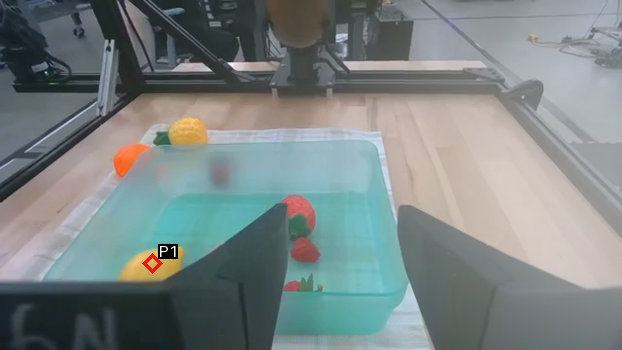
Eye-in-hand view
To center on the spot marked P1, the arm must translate left.
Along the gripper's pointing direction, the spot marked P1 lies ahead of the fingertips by 12.0 cm.
